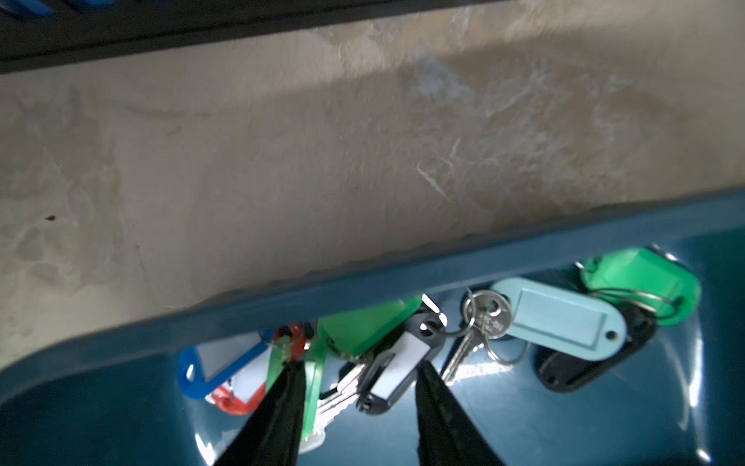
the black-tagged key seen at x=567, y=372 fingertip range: 3.3 inches.
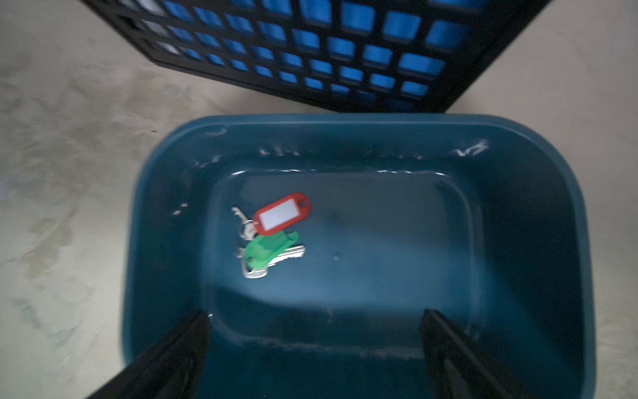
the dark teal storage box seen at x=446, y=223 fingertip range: 5.4 inches.
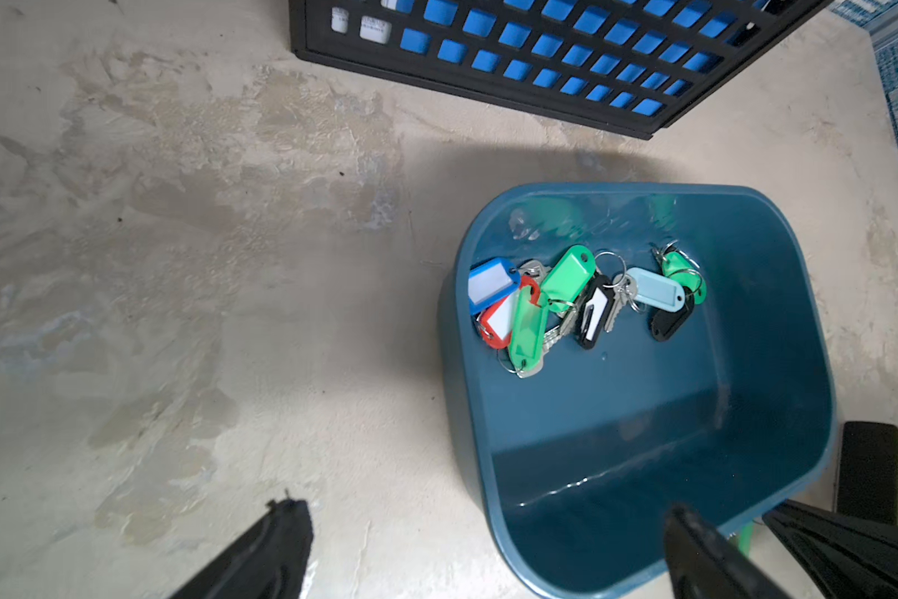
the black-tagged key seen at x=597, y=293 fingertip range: 6.8 inches.
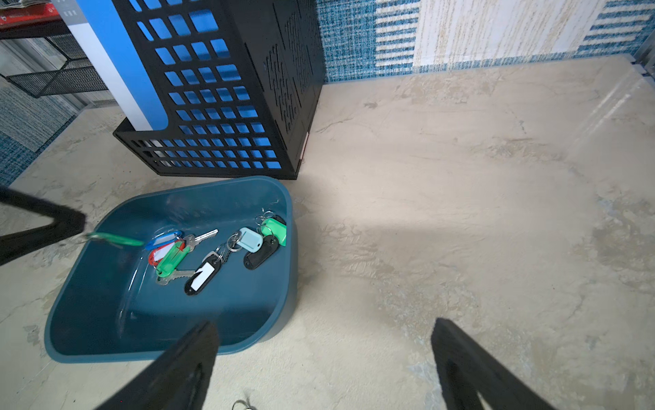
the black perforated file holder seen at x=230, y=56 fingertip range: 9.1 inches.
